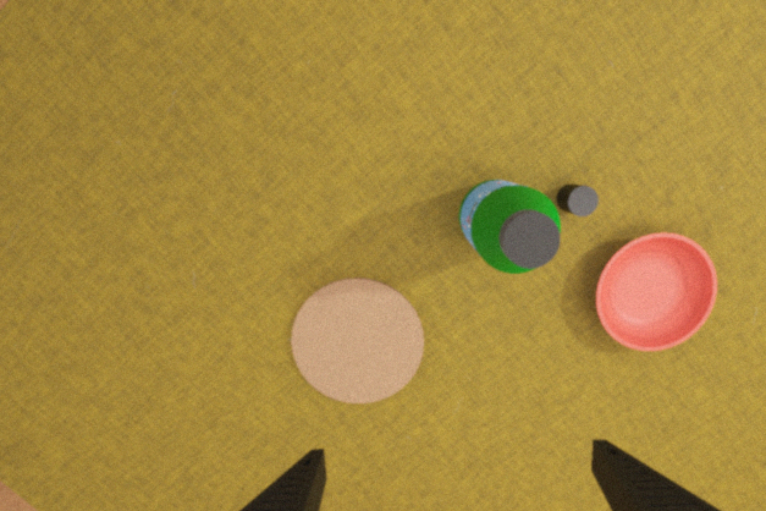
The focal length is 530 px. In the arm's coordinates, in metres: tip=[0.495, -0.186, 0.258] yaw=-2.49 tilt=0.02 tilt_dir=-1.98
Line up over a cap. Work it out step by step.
Cap: at (577, 199)
Going straight down, the gripper lands at: (424, 271)
Gap right in the picture ≈ 0.105 m
Gap up in the picture ≈ 0.053 m
Picture right, in the arm's axes = (cos(yaw), sin(yaw)) = (cos(-2.49), sin(-2.49)) = (-0.795, -0.606)
Picture up, in the arm's axes = (-sin(yaw), cos(yaw)) = (0.606, -0.795)
Move = gap right × picture right + gap up × picture up = 0.105 × (-0.795, -0.606) + 0.053 × (0.606, -0.795) = (-0.051, -0.106) m
New position = tip + move = (0.495, -0.186) + (-0.051, -0.106) = (0.444, -0.292) m
Distance to move = √((-0.051)² + (-0.106)²) = 0.118 m
Already lined up (within 0.02 m)? 0.118 ≥ 0.02, so no
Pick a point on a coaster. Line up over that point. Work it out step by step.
Coaster: at (357, 340)
Going straight down, the gripper lands at: (424, 271)
Gap right in the picture ≈ -0.054 m
Gap up in the picture ≈ -0.052 m
Picture right, in the arm's axes = (cos(yaw), sin(yaw)) = (cos(-2.49), sin(-2.49)) = (-0.795, -0.606)
Picture up, in the arm's axes = (-sin(yaw), cos(yaw)) = (0.606, -0.795)
Move = gap right × picture right + gap up × picture up = -0.054 × (-0.795, -0.606) + (-0.052) × (0.606, -0.795) = (0.011, 0.074) m
New position = tip + move = (0.495, -0.186) + (0.011, 0.074) = (0.506, -0.112) m
Distance to move = √(0.011² + 0.074²) = 0.075 m
Already lined up (within 0.02 m)? 0.075 ≥ 0.02, so no
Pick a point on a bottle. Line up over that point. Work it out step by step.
Bottle: at (511, 225)
Going straight down, the gripper lands at: (424, 271)
Gap right in the picture ≈ 0.041 m
Gap up in the picture ≈ 0.049 m
Picture right, in the arm's axes = (cos(yaw), sin(yaw)) = (cos(-2.49), sin(-2.49)) = (-0.795, -0.606)
Picture up, in the arm's axes = (-sin(yaw), cos(yaw)) = (0.606, -0.795)
Move = gap right × picture right + gap up × picture up = 0.041 × (-0.795, -0.606) + 0.049 × (0.606, -0.795) = (-0.003, -0.064) m
New position = tip + move = (0.495, -0.186) + (-0.003, -0.064) = (0.492, -0.250) m
Distance to move = √((-0.003)² + (-0.064)²) = 0.064 m
Already lined up (within 0.02 m)? 0.064 ≥ 0.02, so no
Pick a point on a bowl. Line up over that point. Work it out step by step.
Bowl: at (656, 291)
Going straight down, the gripper lands at: (424, 271)
Gap right in the picture ≈ 0.179 m
Gap up in the picture ≈ -0.021 m
Picture right, in the arm's axes = (cos(yaw), sin(yaw)) = (cos(-2.49), sin(-2.49)) = (-0.795, -0.606)
Picture up, in the arm's axes = (-sin(yaw), cos(yaw)) = (0.606, -0.795)
Move = gap right × picture right + gap up × picture up = 0.179 × (-0.795, -0.606) + (-0.021) × (0.606, -0.795) = (-0.155, -0.092) m
New position = tip + move = (0.495, -0.186) + (-0.155, -0.092) = (0.340, -0.278) m
Distance to move = √((-0.155)² + (-0.092)²) = 0.180 m
Already lined up (within 0.02 m)? 0.180 ≥ 0.02, so no
